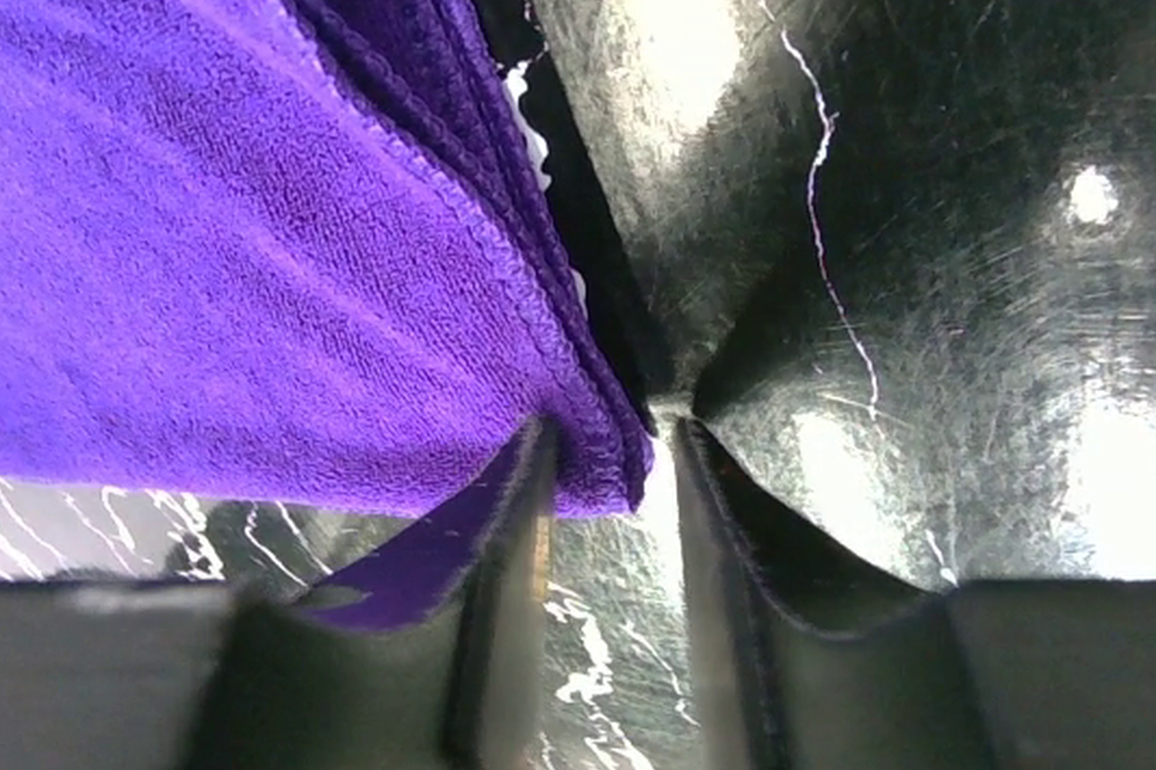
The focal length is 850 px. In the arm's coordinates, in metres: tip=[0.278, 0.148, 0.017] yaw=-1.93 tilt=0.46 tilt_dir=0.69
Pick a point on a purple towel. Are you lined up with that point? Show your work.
Purple towel: at (239, 252)
Where the gripper would land: (613, 437)
Error right in the image ≈ -0.076 m
Error up in the image ≈ 0.021 m
Image right, in the arm's axes = (cos(yaw), sin(yaw)) = (cos(-1.93), sin(-1.93)) = (-0.352, -0.936)
Image up, in the arm's axes = (-sin(yaw), cos(yaw)) = (0.936, -0.352)
Move = error right · image right + error up · image up = -0.076 · (-0.352, -0.936) + 0.021 · (0.936, -0.352) = (0.046, 0.064) m
New position = tip + move = (0.278, 0.148) + (0.046, 0.064) = (0.324, 0.212) m
Distance to move = √(0.046² + 0.064²) = 0.079 m
Lined up (within 0.02 m)? 0.079 ≥ 0.02, so no
